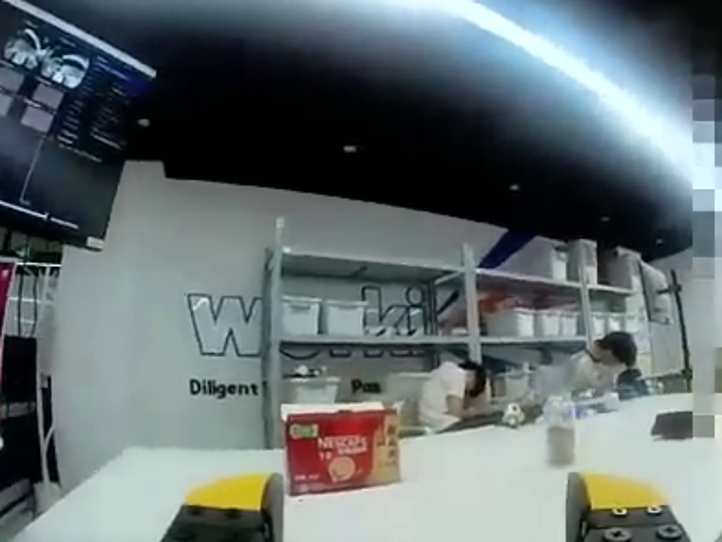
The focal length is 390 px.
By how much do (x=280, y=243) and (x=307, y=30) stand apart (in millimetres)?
1302

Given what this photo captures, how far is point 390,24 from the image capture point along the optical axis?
5.865ft

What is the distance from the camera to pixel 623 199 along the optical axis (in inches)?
131.20

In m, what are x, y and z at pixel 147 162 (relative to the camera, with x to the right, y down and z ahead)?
(-1.753, -0.879, 2.705)

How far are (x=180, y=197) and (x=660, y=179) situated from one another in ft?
14.341

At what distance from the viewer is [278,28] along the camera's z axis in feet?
5.814

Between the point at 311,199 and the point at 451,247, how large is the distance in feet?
4.754

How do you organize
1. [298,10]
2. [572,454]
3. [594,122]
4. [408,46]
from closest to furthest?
[572,454], [298,10], [408,46], [594,122]

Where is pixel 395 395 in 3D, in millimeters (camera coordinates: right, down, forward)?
(211, 808, 2419)

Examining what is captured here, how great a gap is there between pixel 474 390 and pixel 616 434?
5.486ft

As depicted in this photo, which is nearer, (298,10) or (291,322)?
(298,10)

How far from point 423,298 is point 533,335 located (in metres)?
1.052

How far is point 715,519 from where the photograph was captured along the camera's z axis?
0.247 metres

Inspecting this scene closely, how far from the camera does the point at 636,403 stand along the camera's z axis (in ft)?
4.693

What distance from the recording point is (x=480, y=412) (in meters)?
2.536

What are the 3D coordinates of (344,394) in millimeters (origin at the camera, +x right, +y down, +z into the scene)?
(-152, 969, 2979)

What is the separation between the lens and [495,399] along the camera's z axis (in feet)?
9.864

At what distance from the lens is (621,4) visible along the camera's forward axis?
131.8cm

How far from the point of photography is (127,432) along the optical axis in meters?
2.262

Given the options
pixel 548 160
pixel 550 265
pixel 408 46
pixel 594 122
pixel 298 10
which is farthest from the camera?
pixel 550 265

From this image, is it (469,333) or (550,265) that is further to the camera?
(550,265)

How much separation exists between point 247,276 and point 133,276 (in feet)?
3.030
